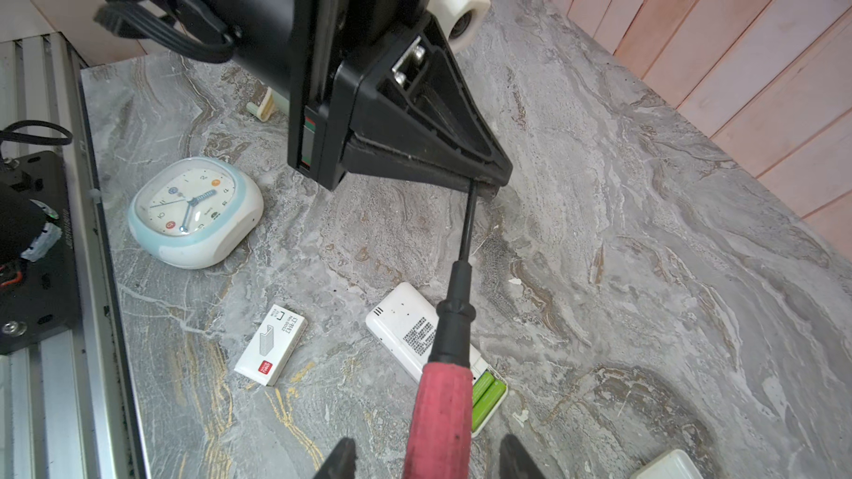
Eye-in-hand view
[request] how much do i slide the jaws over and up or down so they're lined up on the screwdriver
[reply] Right by 0.4 centimeters / up by 0.5 centimeters.
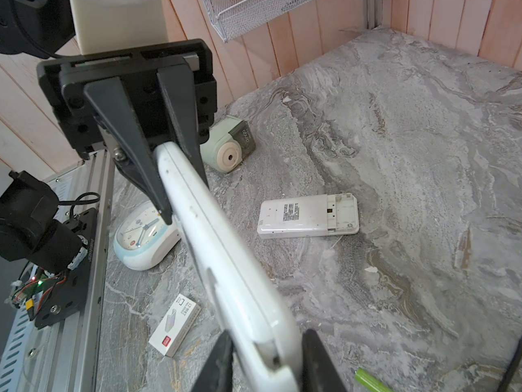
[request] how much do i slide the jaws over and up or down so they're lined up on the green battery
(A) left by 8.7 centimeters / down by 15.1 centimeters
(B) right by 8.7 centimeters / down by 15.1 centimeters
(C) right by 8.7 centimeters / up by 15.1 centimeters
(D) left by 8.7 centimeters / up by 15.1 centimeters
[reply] (B) right by 8.7 centimeters / down by 15.1 centimeters
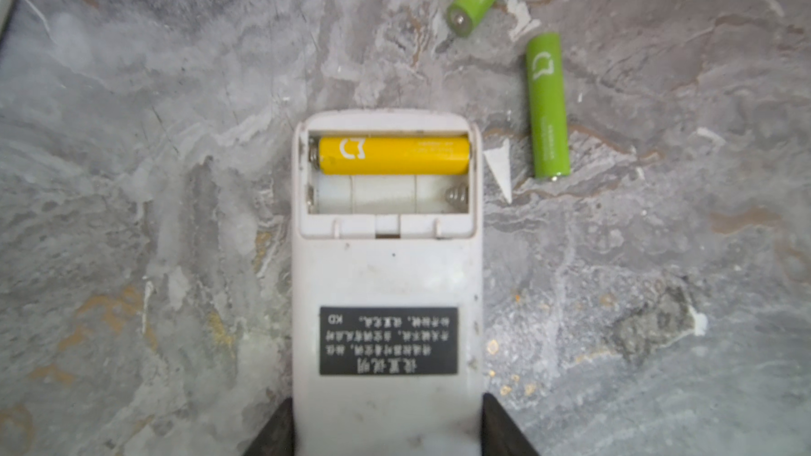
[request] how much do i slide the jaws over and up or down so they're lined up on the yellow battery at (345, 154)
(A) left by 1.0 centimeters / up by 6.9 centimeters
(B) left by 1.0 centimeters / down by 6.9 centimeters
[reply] (A) left by 1.0 centimeters / up by 6.9 centimeters
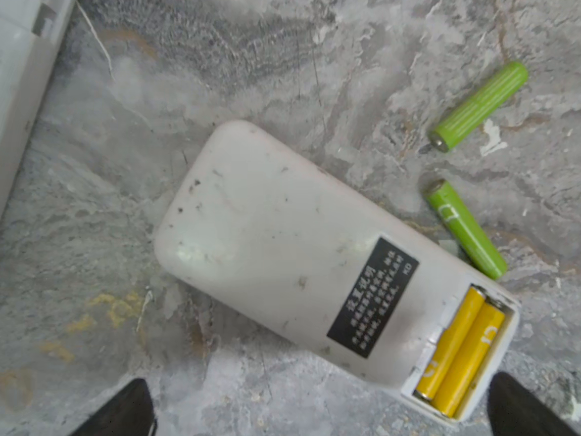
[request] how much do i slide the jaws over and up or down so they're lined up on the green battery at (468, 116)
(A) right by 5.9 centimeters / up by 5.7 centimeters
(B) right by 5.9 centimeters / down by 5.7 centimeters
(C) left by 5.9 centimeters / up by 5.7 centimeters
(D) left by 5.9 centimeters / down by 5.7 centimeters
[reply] (A) right by 5.9 centimeters / up by 5.7 centimeters
